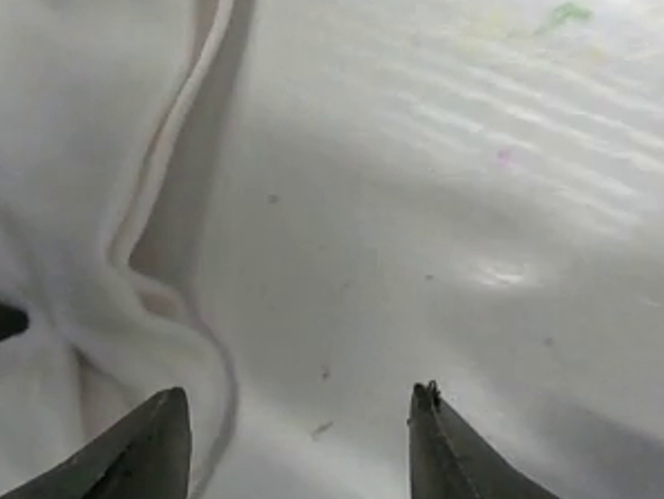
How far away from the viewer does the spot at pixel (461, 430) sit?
I'd say 12.2 cm.
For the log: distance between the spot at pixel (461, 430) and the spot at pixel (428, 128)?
Straight line: 8.3 cm.
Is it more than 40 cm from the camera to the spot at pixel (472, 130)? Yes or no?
no
